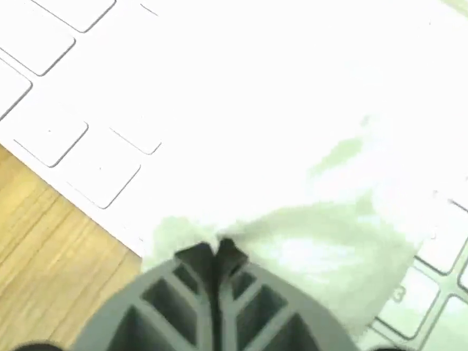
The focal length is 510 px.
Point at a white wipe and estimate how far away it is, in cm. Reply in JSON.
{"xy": [320, 78], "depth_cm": 14.1}
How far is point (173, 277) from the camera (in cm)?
9.7
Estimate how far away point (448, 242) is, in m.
0.127
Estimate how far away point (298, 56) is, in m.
0.145
